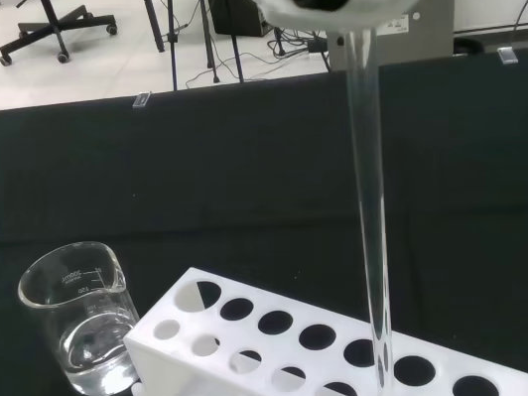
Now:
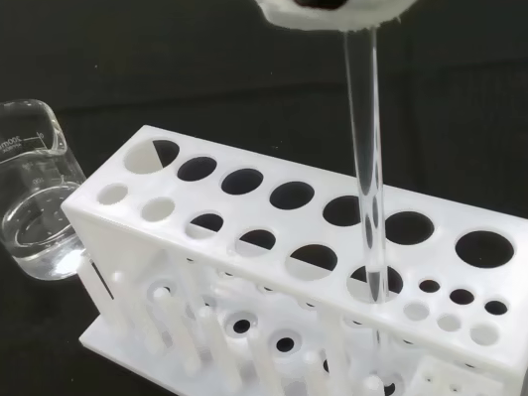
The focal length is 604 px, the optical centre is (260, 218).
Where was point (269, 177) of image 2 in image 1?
[298, 319]
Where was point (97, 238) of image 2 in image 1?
[151, 366]
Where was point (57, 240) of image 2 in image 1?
[105, 361]
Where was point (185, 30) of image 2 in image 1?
[212, 164]
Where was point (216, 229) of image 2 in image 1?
[256, 365]
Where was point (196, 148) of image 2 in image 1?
[235, 290]
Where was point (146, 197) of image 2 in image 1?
[195, 333]
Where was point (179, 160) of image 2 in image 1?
[221, 300]
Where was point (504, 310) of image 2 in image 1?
out of view
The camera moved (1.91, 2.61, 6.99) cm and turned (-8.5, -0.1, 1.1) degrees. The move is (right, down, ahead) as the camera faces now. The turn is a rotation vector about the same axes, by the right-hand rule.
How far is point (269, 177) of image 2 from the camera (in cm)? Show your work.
Same point in image 1: (298, 319)
Lens distortion: small
Corrected for the turn = (298, 319) rotated by (8.5, 0.1, -1.1) degrees = (300, 228)
Shift in y = 228 - 177 = 51 px
Pixels from centre = 228 - 218 = 10 px
Depth = (focal length × move down - pixels from centre × move ahead) / shift = (604 × 2.61 - 10 × 6.99) / 51 = (1576.44 - 69.9) / 51 = 1506.54 / 51 = 29.5 cm
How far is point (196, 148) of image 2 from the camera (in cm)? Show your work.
Same point in image 1: (235, 290)
Lens distortion: small
Corrected for the turn = (235, 290) rotated by (8.5, 0.1, -1.1) degrees = (237, 201)
Shift in y = 201 - 148 = 53 px
Pixels from centre = 201 - 218 = -17 px
Depth = (focal length × move down - pixels from centre × move ahead) / shift = (604 × 2.61 - (-17) × 6.99) / 53 = (1576.44 - (-118.83)) / 53 = 1695.27 / 53 = 32.0 cm
